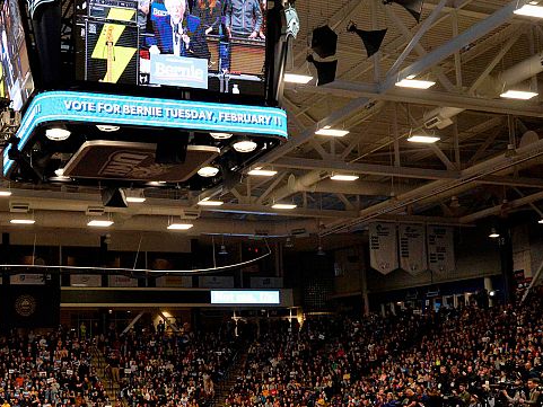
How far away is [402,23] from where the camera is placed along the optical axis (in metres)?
13.8

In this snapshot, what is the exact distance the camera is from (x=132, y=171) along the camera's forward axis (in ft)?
28.4

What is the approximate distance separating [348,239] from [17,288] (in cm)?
1485

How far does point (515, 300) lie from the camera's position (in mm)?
32726

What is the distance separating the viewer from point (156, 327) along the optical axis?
42.2 metres

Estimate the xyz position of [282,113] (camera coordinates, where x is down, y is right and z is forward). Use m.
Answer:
(-0.81, 0.10, 8.18)

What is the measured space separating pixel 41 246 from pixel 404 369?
16789 millimetres

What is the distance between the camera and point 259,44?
806 centimetres

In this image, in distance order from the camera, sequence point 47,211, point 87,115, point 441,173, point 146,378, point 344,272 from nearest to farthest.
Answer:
point 87,115 → point 441,173 → point 47,211 → point 146,378 → point 344,272

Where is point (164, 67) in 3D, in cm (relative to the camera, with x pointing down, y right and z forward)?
(-115, -90, 766)

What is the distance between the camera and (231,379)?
39275 mm

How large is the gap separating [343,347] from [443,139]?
15064mm

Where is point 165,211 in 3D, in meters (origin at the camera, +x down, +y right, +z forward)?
(0.24, -3.19, 27.18)

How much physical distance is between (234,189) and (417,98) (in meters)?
11.7

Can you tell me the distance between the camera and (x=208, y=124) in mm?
7787

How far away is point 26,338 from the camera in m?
37.8

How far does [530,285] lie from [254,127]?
87.0 feet

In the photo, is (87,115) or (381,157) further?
(381,157)

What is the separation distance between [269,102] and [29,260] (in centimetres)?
3176

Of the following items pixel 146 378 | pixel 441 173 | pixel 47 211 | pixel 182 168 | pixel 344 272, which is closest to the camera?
pixel 182 168

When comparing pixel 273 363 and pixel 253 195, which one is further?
pixel 273 363

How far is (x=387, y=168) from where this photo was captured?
21846mm

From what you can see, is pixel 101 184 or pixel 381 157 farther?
pixel 381 157
